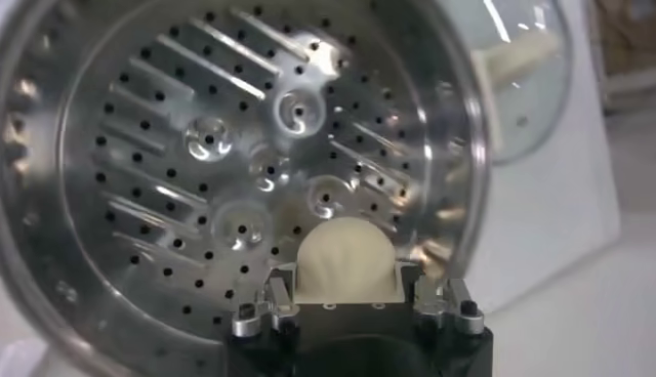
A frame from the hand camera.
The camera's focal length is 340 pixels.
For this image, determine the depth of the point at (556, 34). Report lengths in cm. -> Roughly 52.0 centimeters
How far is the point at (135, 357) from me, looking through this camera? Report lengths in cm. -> Roughly 20.2 centimeters
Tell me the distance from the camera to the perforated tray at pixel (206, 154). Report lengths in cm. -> Roughly 25.2 centimeters
